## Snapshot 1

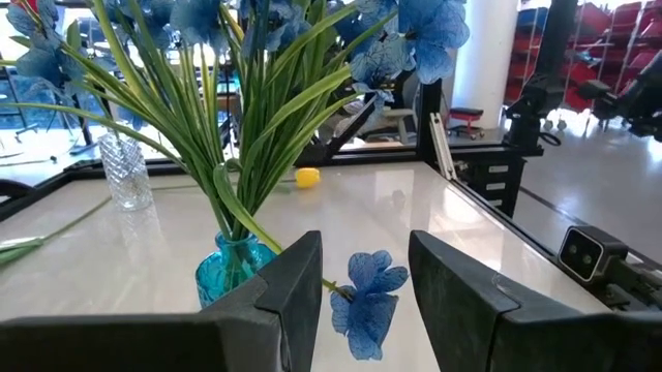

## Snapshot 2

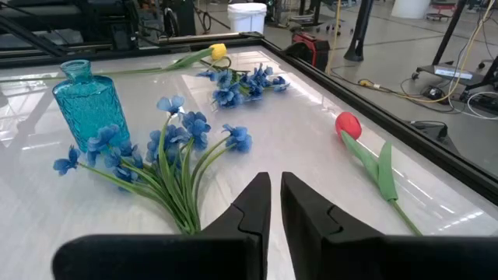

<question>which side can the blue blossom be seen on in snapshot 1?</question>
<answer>right</answer>
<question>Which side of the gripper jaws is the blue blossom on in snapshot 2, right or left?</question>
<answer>left</answer>
